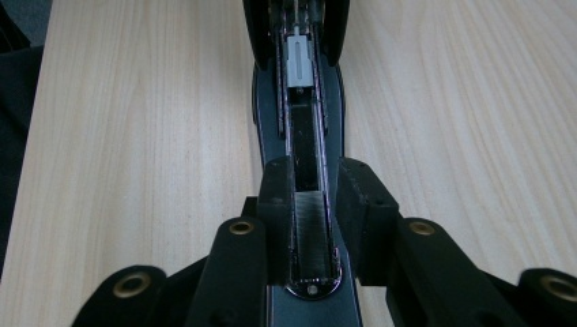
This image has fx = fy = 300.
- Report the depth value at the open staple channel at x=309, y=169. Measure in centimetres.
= 12
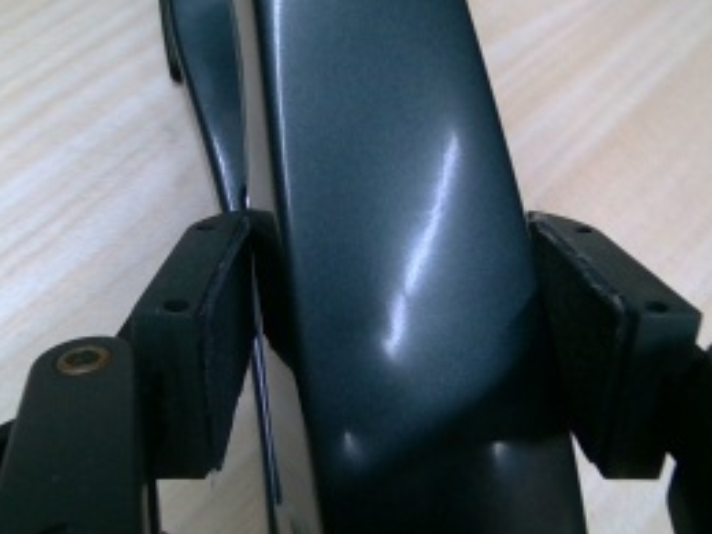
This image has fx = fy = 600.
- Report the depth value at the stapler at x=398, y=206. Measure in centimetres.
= 9
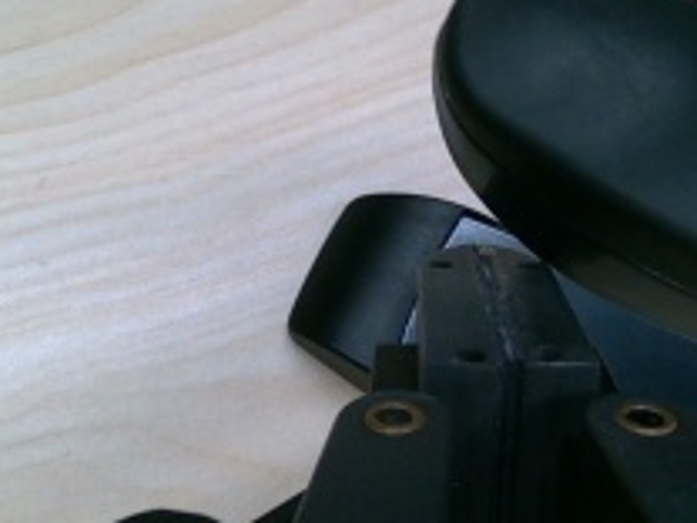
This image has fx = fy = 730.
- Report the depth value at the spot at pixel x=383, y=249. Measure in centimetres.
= 16
